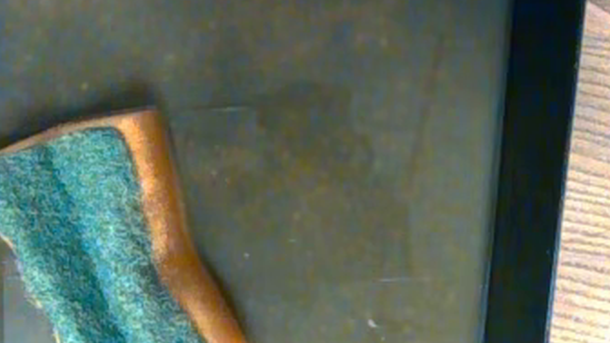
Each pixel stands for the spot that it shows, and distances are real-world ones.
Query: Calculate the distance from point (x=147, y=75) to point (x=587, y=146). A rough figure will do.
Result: roughly 15 cm
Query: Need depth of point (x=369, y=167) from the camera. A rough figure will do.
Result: roughly 20 cm
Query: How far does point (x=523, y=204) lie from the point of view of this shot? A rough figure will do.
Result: roughly 18 cm
